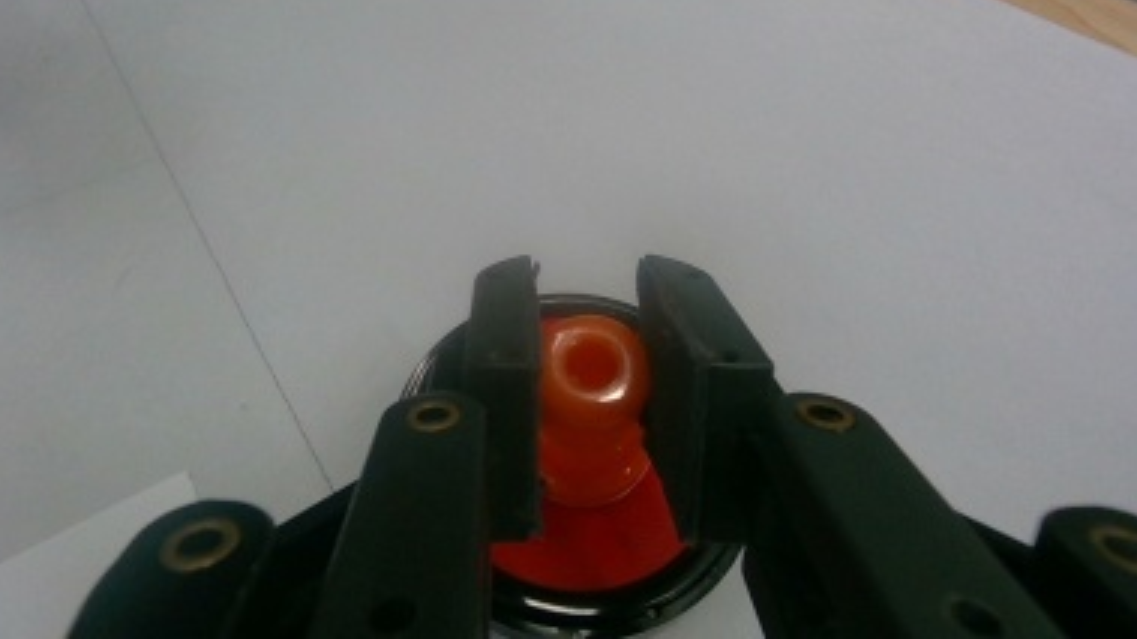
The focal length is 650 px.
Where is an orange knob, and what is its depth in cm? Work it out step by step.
Position in the image: (595, 376)
Edges: (595, 316), (595, 505)
Size in the image = 505 − 316 = 189 px
True size ≈ 2.8 cm
Distance = focal length × true size ÷ size in the image = 650 × 2.8 ÷ 189 = 9.6 cm
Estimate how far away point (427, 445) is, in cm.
6.5
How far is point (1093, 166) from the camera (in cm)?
19.4
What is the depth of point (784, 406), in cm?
7.1
